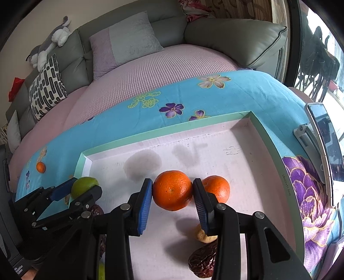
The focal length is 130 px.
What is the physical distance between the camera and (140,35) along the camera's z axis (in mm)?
484

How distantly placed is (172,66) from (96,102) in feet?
0.920

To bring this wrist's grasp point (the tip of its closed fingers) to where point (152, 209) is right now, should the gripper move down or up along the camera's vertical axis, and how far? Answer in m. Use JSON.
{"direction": "down", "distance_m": 0.039}

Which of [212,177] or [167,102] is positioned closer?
[212,177]

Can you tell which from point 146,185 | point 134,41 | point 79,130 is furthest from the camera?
point 134,41

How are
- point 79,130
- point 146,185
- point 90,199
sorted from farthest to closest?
point 79,130
point 90,199
point 146,185

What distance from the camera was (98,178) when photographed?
19.3 centimetres

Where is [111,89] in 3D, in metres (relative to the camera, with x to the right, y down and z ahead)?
(-0.206, -0.202, 0.391)

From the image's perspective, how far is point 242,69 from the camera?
335mm

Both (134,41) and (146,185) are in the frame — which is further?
(134,41)

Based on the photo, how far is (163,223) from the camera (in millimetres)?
137

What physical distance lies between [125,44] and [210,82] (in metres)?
0.537

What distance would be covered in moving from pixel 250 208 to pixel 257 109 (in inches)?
6.95

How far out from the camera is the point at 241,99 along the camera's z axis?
0.223 metres

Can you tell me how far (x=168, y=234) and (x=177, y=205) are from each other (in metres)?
0.052

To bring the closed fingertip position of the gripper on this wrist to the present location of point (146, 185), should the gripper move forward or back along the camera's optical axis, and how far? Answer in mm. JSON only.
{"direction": "back", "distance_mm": 26}

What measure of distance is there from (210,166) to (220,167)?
13 millimetres

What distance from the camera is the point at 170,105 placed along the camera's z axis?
0.844 ft

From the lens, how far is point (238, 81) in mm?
261

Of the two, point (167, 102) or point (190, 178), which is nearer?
point (190, 178)

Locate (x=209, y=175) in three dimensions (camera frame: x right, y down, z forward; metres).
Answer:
(0.048, 0.034, 0.158)

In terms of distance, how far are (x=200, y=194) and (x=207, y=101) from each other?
0.662 ft

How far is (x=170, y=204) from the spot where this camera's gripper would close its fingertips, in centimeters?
2.4

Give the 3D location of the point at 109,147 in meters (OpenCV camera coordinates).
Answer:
(-0.099, -0.001, 0.197)

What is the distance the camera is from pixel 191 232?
0.405 ft

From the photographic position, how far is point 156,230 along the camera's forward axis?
13.3cm

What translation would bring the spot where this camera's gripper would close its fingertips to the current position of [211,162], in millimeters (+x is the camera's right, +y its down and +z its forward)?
(51, -18, 37)
